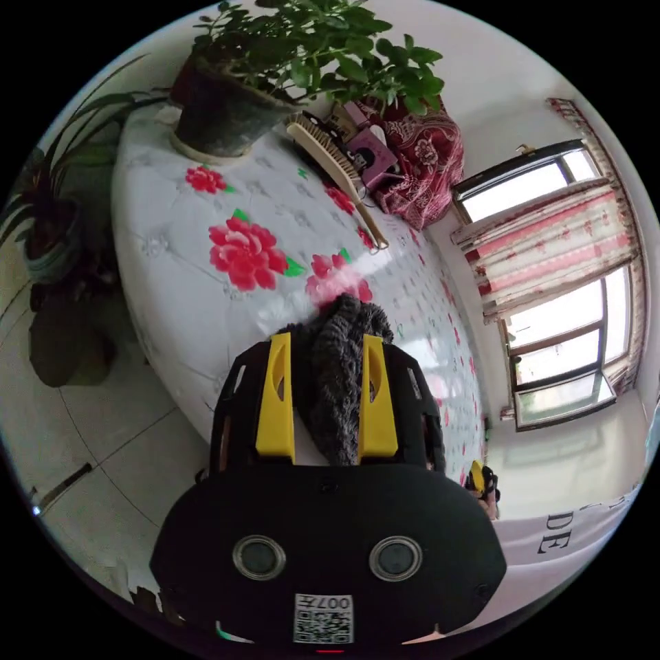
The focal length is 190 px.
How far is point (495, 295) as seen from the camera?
5.021ft

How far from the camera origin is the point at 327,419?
0.698ft

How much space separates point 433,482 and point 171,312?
26.7cm

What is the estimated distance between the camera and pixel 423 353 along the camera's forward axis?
708 millimetres

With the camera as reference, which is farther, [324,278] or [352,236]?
[352,236]

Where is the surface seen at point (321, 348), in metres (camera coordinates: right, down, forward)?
(-0.015, 0.016, 0.230)

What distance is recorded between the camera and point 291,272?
0.33 meters

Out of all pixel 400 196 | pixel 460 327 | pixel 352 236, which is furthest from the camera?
pixel 460 327

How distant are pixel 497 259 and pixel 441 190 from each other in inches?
37.71

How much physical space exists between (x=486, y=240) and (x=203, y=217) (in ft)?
6.97

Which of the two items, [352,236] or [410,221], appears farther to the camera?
[410,221]

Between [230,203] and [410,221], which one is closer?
[230,203]

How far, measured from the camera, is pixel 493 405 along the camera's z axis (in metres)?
2.02

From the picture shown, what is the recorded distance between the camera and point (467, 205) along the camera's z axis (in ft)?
5.07

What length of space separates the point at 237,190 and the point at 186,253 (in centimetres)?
19.1

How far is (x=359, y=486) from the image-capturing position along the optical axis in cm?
4.6

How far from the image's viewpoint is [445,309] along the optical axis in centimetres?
125.8

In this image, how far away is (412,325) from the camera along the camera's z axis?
67.3 centimetres

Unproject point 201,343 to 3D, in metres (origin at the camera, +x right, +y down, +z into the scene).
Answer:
(-0.154, 0.009, 0.195)

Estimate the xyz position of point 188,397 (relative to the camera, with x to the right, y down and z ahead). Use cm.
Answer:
(-16.5, 7.1, 17.8)

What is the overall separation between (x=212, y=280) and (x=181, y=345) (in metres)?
0.09

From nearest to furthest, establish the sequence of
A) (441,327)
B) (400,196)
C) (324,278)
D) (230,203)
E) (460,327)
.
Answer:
1. (230,203)
2. (324,278)
3. (400,196)
4. (441,327)
5. (460,327)

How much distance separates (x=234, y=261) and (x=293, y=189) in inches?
11.91
